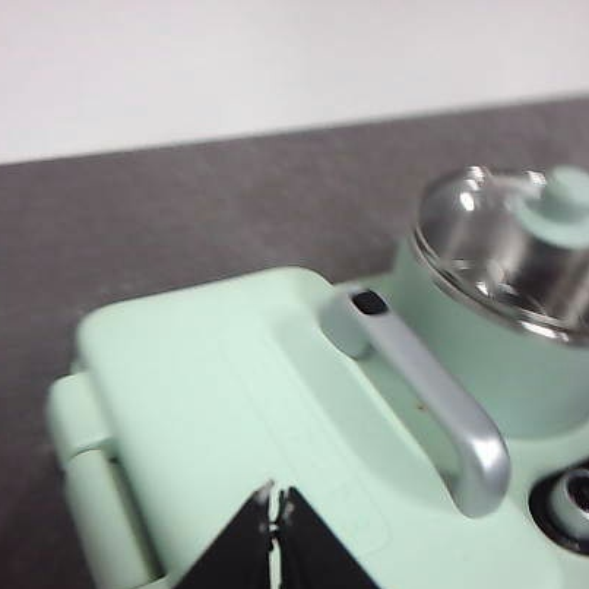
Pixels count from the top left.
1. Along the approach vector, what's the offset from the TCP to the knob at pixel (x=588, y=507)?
about 190 mm
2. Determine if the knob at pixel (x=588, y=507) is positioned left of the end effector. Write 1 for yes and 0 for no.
0
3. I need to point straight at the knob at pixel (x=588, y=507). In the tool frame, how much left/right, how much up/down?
right 161 mm / down 126 mm
